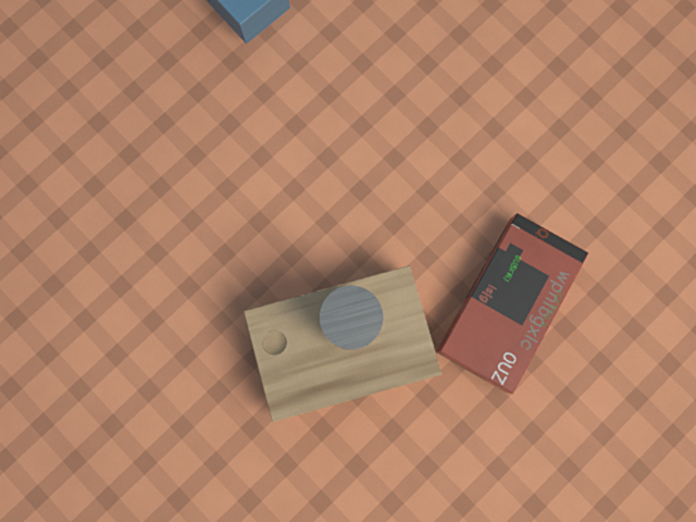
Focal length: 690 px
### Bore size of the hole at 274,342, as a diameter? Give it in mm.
15

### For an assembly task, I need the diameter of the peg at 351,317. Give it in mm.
33

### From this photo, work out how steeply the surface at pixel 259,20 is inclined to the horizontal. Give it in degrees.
90

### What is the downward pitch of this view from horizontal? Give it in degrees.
82

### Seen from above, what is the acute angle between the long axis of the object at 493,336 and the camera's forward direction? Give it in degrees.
31

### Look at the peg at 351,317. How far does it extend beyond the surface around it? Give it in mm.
46

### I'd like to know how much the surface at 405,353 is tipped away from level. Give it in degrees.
0

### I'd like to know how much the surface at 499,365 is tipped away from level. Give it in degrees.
0

